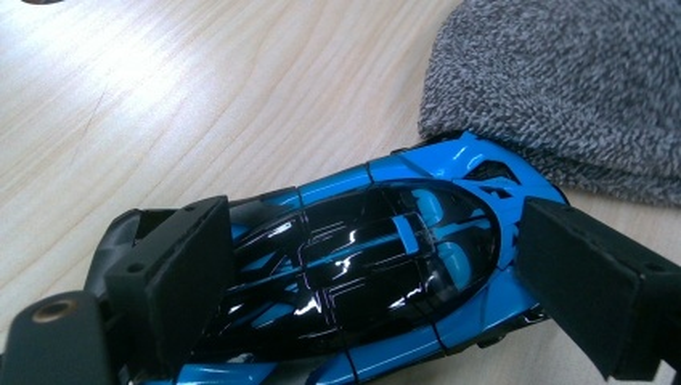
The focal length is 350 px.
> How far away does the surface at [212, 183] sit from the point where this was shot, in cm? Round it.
Maybe 15cm.
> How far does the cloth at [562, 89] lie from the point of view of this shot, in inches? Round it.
Looks like 5in.
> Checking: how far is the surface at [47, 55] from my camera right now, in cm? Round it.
Its depth is about 18cm.
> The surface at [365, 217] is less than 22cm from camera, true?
yes
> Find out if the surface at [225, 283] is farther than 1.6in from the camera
yes
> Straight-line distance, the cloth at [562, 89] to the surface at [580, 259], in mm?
That's roughly 91mm.
